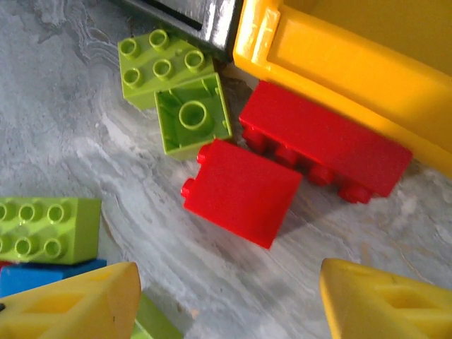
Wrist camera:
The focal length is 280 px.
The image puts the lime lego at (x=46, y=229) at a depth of 13.4 cm.
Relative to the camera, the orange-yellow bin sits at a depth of 9.9 cm.
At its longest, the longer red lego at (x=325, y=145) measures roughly 6.4 cm.
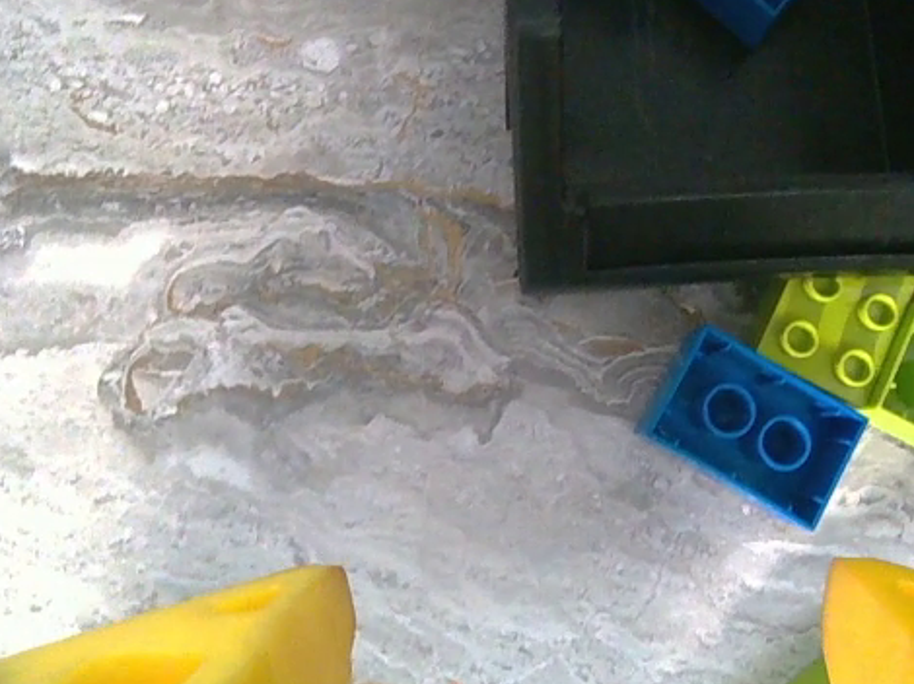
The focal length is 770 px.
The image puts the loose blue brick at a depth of 19.4 cm.
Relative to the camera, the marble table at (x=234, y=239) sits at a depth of 20.4 cm.
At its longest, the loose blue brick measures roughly 5.0 cm.
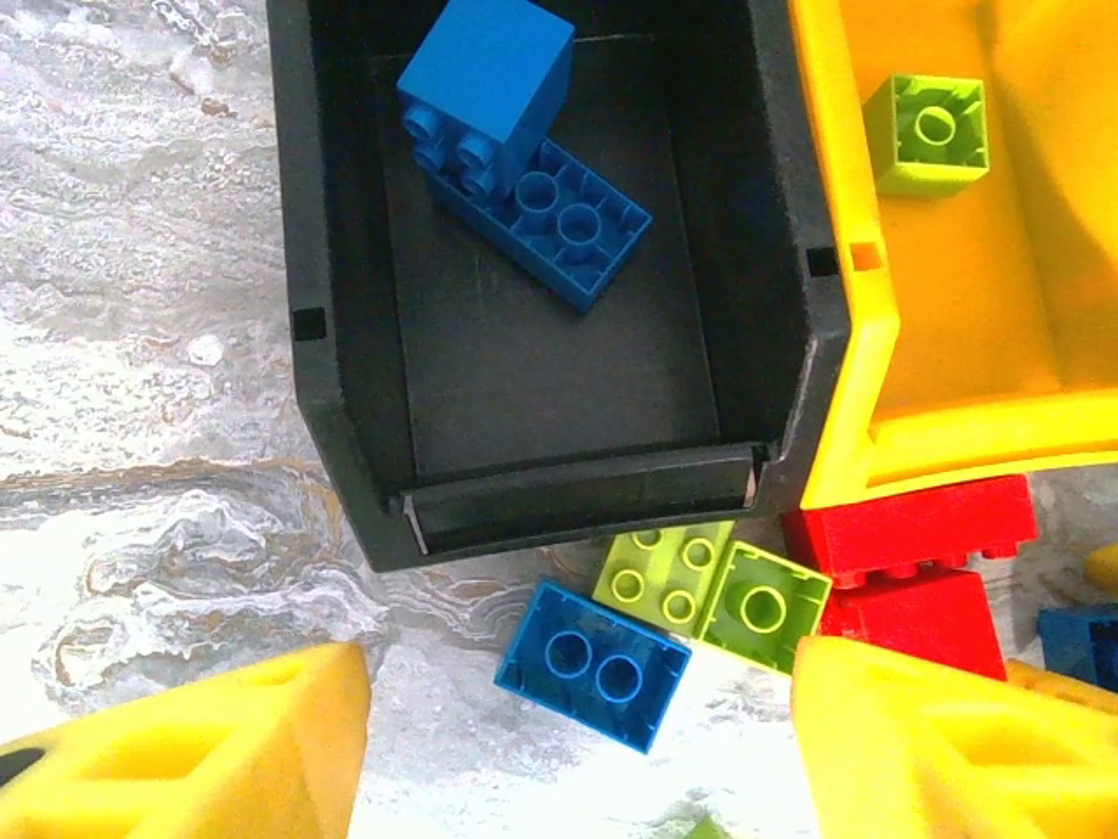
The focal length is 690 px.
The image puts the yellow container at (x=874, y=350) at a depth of 15.4 cm.
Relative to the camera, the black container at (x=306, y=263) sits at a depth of 14.5 cm.
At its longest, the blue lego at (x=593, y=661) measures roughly 4.8 cm.
